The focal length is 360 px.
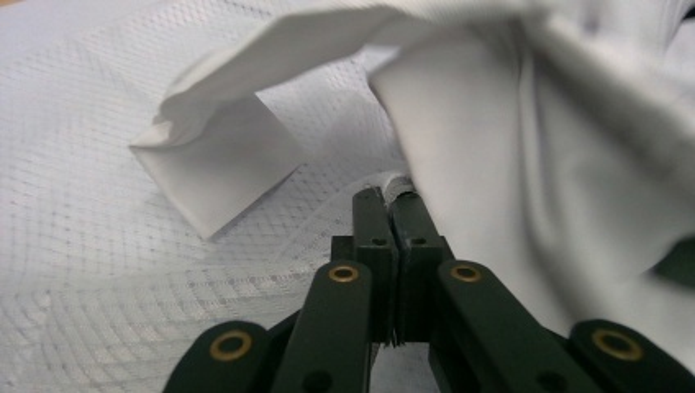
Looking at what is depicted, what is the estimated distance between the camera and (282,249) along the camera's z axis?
0.174m

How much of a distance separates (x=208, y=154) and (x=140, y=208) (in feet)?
0.161

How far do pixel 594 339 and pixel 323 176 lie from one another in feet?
0.510

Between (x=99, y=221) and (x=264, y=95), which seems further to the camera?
(x=264, y=95)

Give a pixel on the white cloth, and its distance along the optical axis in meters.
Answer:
(510, 164), 0.149 meters

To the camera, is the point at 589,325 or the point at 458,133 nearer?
the point at 589,325

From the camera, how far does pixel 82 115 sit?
211 millimetres

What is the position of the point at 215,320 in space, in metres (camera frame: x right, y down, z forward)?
(-0.057, 0.053, 0.153)

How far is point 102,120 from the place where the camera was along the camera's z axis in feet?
0.690

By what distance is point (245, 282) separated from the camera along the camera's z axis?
16.4 cm

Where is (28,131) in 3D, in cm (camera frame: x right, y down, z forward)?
(-18.1, -3.7, 20.0)

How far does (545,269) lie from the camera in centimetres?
15.1

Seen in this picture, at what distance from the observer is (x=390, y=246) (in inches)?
3.17

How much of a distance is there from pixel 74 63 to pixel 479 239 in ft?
0.899

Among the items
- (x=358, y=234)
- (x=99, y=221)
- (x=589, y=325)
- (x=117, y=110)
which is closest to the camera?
(x=589, y=325)

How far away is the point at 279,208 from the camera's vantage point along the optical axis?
0.608 ft

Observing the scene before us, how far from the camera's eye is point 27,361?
139 mm
